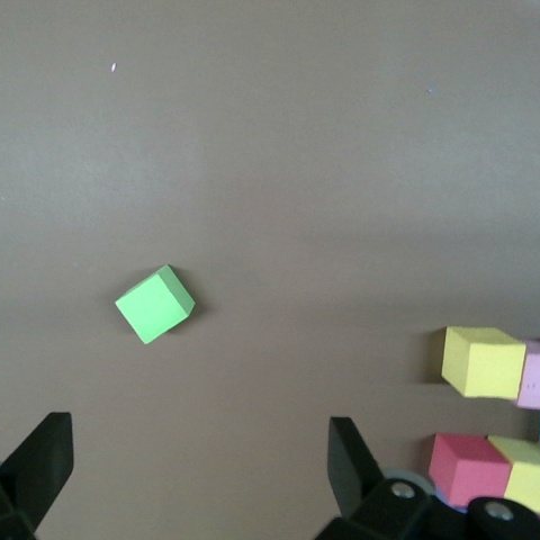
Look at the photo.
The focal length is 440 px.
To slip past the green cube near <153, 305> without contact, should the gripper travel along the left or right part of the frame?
Right
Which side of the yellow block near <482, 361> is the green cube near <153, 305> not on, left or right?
Right
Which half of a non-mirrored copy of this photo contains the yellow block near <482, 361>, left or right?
Right
